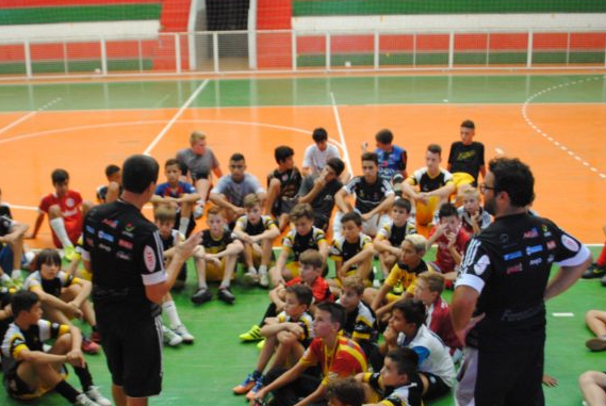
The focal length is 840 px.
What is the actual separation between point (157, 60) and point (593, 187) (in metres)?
21.0

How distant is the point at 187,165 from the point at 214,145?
615cm

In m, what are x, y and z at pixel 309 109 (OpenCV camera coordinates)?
(0.16, -2.55, 22.90)

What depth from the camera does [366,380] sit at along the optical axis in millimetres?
6631

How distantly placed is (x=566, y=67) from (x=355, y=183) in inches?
915

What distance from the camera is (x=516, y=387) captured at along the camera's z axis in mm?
5224

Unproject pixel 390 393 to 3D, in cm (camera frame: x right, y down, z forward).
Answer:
(68, 149, 661)

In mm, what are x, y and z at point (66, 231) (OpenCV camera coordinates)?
(-3218, 391, 11209)

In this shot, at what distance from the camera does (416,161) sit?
645 inches

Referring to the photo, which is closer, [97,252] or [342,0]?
[97,252]

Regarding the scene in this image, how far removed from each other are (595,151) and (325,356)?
12300mm

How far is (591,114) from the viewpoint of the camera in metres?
22.1

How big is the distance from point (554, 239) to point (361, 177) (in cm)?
594

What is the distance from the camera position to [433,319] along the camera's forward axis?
25.0 feet

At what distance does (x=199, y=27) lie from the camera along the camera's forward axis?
117 feet

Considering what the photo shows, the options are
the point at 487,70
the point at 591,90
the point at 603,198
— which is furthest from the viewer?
the point at 487,70

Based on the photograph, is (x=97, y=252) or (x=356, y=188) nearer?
(x=97, y=252)

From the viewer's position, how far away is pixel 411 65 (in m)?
32.2

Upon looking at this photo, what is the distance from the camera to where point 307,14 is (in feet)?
114

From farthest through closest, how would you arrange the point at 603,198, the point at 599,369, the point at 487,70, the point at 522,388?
1. the point at 487,70
2. the point at 603,198
3. the point at 599,369
4. the point at 522,388

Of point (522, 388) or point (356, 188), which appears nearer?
point (522, 388)

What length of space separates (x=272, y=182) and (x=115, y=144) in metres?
8.50

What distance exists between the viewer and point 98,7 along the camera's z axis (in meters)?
34.6
